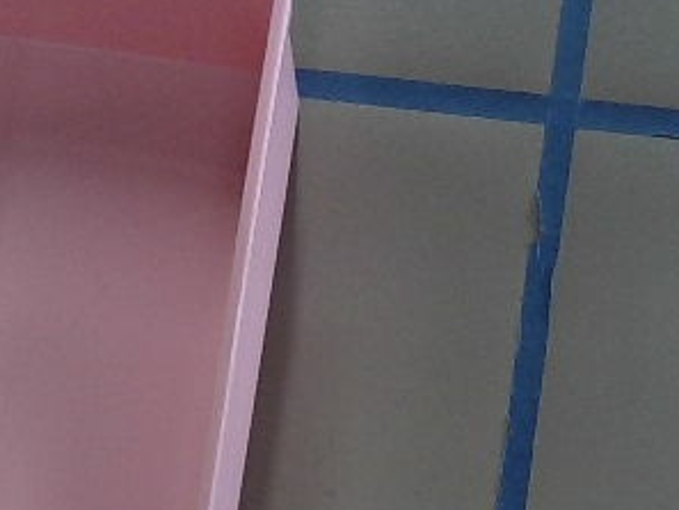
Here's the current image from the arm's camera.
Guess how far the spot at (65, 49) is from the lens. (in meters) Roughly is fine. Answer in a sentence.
I'd say 0.38 m.
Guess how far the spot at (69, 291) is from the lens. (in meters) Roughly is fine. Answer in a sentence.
I'd say 0.37 m.
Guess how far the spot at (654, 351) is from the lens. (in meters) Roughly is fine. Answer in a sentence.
I'd say 0.36 m.
